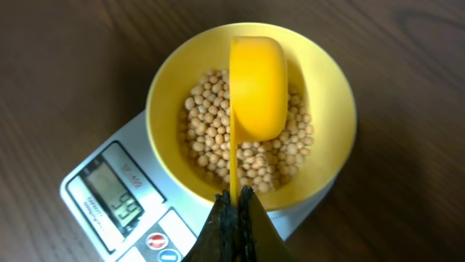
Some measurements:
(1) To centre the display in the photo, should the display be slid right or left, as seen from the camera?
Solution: right
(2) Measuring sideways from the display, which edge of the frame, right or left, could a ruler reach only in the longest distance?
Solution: right
